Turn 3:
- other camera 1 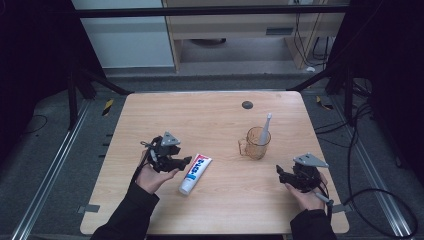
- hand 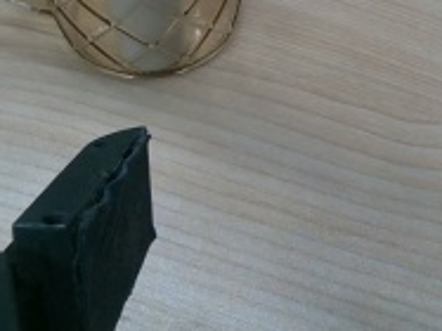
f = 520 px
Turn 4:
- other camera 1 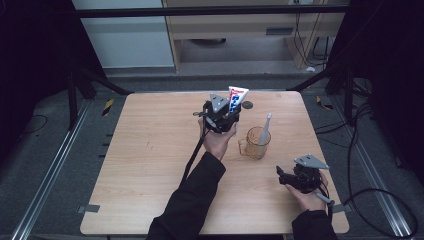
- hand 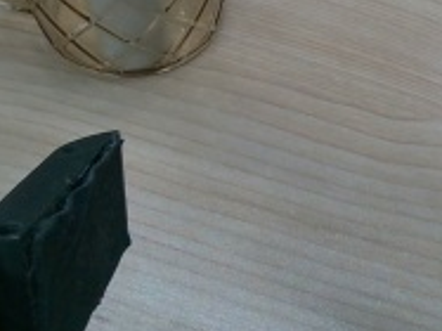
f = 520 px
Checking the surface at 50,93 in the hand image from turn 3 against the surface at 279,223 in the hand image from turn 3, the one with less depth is the surface at 279,223 in the hand image from turn 3.
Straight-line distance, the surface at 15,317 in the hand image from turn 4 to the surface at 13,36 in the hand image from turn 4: 0.154 m.
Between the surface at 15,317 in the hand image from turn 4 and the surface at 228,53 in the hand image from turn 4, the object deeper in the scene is the surface at 228,53 in the hand image from turn 4.
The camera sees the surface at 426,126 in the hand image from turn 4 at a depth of 0.171 m.
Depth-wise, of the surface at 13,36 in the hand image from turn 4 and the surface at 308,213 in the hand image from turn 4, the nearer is the surface at 308,213 in the hand image from turn 4.
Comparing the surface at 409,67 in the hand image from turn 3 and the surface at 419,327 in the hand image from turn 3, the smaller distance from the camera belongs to the surface at 419,327 in the hand image from turn 3.
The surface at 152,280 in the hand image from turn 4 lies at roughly 0.145 m from the camera.
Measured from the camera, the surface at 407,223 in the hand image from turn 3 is 0.154 m away.
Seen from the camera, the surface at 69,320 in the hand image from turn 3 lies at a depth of 0.072 m.
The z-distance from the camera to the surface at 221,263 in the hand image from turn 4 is 0.147 m.
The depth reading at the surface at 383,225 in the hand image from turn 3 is 0.154 m.
